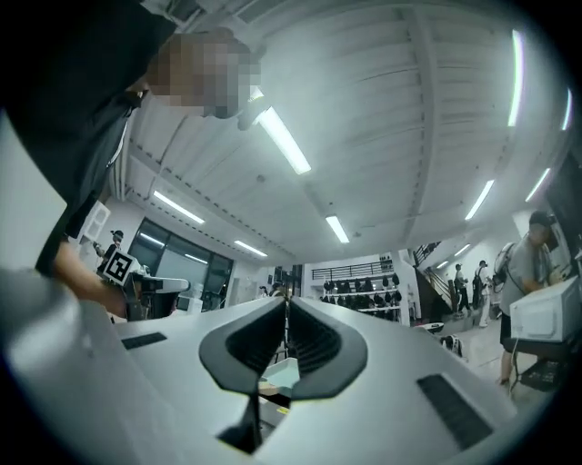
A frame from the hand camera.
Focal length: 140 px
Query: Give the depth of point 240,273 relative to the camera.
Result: About 14.7ft.
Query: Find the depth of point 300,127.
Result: About 4.5ft.
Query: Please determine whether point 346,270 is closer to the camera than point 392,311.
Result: No.
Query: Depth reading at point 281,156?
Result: About 5.0ft.
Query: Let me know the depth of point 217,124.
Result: About 4.3ft.
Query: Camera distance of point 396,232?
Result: About 10.0ft.
